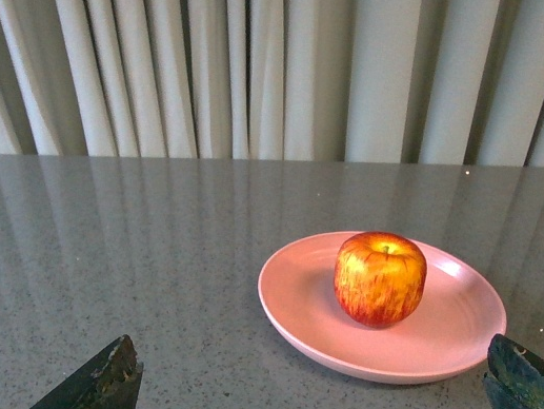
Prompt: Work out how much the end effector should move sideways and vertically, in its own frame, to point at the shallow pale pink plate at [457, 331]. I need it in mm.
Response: Go 140 mm right and 147 mm down.

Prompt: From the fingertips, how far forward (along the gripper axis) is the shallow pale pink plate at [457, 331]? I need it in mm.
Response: About 174 mm along the axis.

